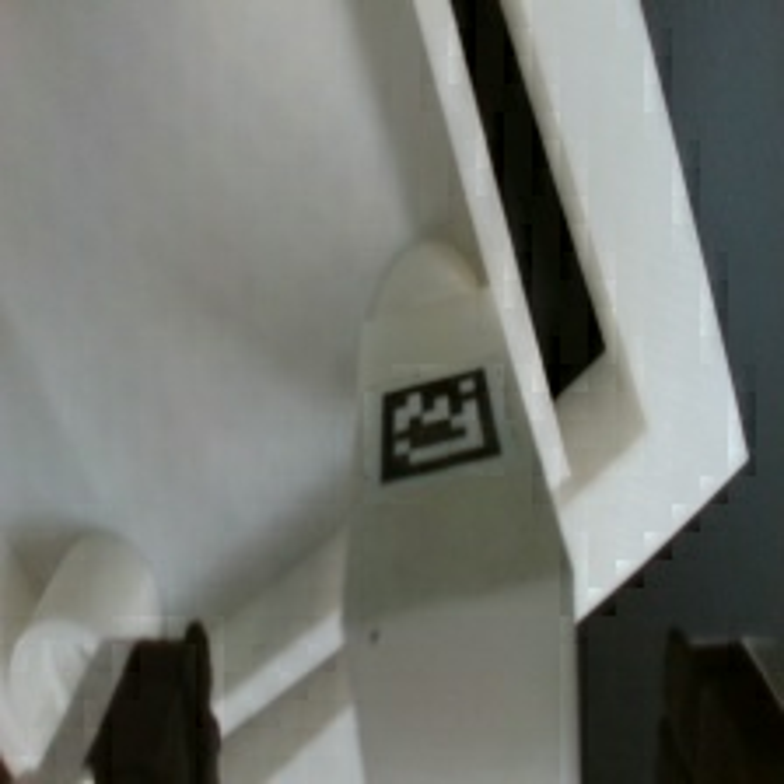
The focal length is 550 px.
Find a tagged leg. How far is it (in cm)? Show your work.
Position in the image: (453, 526)
Opposite edges: (352, 520), (548, 509)
Span in pixels = √((548 − 352)² + (520 − 509)²) = 196 px
True span ≈ 3.0 cm
Distance = focal length × true span ÷ span in pixels = 550 × 3.0 ÷ 196 = 8.4 cm
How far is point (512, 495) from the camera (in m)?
0.083
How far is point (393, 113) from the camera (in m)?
0.143
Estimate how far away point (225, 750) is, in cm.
17.6
